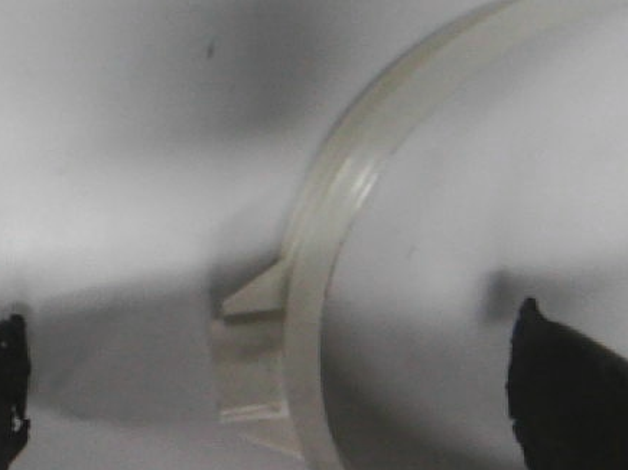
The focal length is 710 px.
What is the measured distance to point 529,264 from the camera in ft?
0.46

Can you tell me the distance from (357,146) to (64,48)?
5.3 centimetres

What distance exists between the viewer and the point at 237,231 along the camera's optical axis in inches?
5.09

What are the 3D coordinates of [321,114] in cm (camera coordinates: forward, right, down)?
(12.8, 0.1, -2.2)

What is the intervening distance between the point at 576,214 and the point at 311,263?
2.14 inches

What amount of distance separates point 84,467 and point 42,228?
46mm

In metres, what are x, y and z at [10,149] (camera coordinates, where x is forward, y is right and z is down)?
(0.120, -0.053, -0.015)

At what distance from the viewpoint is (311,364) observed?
0.398 ft

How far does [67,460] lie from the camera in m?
0.13

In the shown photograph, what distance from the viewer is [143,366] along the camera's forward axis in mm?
132

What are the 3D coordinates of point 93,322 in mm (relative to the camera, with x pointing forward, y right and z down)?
(128, -41, 16)

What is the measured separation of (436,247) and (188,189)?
0.157 ft

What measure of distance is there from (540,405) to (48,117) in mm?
91

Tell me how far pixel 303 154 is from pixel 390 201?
18mm

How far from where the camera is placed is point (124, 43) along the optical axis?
0.394 ft

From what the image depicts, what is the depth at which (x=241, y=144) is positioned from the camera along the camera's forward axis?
4.99 inches

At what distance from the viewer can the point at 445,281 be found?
13.8 cm

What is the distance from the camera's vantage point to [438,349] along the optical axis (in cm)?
14.0
